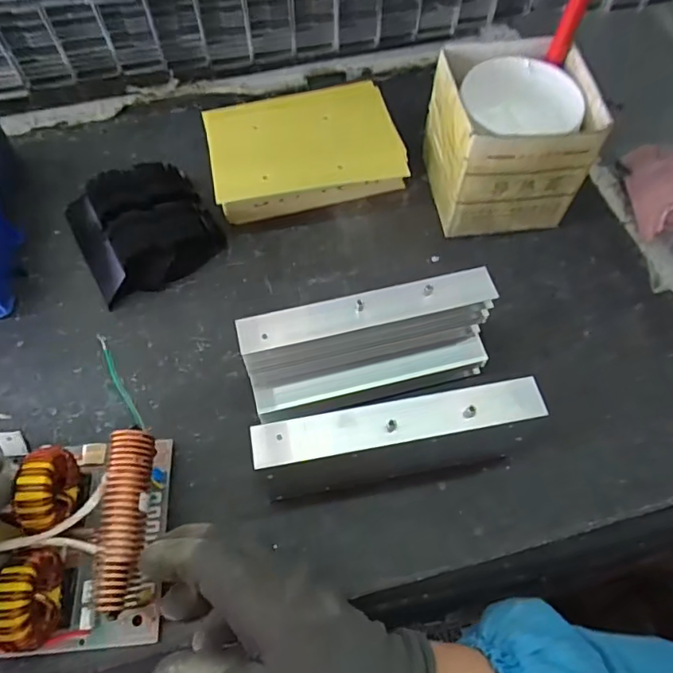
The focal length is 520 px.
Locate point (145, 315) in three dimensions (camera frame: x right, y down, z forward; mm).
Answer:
(-158, -17, 433)

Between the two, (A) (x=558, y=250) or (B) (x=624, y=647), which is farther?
(A) (x=558, y=250)

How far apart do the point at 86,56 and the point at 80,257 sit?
265 mm

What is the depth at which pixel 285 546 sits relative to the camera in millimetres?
345

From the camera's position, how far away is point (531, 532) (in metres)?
0.347

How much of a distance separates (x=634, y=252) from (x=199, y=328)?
39.6 centimetres

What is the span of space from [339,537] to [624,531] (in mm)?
193

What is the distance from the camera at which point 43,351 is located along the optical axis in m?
0.416

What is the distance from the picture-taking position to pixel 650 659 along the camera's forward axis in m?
0.290

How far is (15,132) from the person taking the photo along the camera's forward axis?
21.40 inches

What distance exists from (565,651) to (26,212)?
1.796 feet

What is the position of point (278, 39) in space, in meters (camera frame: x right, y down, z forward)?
(-0.067, -0.341, 0.599)

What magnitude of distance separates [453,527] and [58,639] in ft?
0.825

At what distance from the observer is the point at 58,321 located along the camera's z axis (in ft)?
1.401

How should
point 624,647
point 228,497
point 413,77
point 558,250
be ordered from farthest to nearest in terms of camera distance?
point 413,77
point 558,250
point 228,497
point 624,647

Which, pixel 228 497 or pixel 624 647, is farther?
pixel 228 497

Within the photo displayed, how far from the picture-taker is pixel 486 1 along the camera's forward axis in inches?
25.57

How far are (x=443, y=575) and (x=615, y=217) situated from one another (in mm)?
379

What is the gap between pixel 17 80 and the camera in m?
0.567

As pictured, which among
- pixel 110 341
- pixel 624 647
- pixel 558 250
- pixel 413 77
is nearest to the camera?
pixel 624 647

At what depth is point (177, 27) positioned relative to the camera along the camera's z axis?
1.842 ft

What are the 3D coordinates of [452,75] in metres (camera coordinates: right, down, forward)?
(0.093, -0.209, 0.418)
